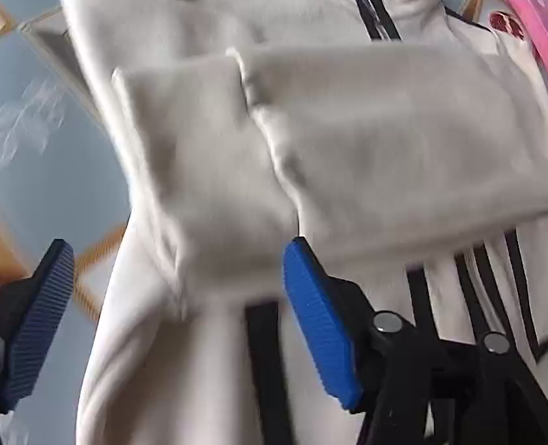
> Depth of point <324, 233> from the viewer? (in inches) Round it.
8 in
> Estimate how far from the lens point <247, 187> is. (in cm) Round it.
19 cm
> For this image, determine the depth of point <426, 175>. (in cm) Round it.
25 cm
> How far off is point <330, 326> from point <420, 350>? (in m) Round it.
0.02 m
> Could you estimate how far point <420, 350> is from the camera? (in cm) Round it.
8 cm
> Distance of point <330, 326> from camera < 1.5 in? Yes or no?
no
